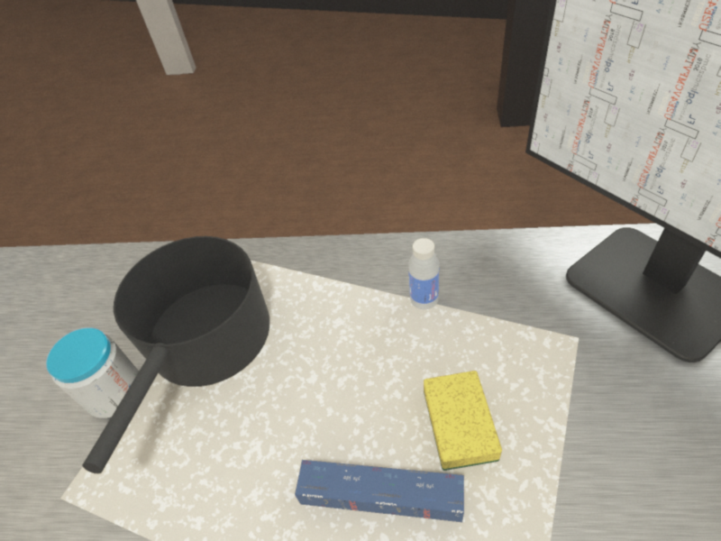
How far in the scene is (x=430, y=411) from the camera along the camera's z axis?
66.8 centimetres

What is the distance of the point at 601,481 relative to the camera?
619 mm

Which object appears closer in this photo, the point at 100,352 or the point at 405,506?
the point at 405,506

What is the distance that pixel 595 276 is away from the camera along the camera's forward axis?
0.81 meters

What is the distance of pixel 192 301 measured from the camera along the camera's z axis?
862 millimetres

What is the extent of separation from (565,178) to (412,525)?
5.813ft

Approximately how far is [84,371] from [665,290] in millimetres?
822

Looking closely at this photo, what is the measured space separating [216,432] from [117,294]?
0.24 m

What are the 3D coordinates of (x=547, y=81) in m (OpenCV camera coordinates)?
(0.267, -0.270, 0.740)

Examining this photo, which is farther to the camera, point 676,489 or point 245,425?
point 245,425

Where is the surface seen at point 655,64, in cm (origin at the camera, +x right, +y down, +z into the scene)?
(34.5, -24.1, 60.5)

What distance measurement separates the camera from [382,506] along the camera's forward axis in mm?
596

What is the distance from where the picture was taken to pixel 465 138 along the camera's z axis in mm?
2306

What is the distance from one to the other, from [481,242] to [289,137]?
68.93 inches

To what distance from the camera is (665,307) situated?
75.5cm

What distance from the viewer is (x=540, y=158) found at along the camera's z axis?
82.9 centimetres

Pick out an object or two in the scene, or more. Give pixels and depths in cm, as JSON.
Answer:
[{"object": "bottle", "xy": [424, 275], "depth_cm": 74.6}, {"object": "jar", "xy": [91, 371], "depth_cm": 66.5}, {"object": "sponge", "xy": [461, 421], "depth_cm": 65.0}, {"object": "box", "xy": [381, 490], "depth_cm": 60.0}]
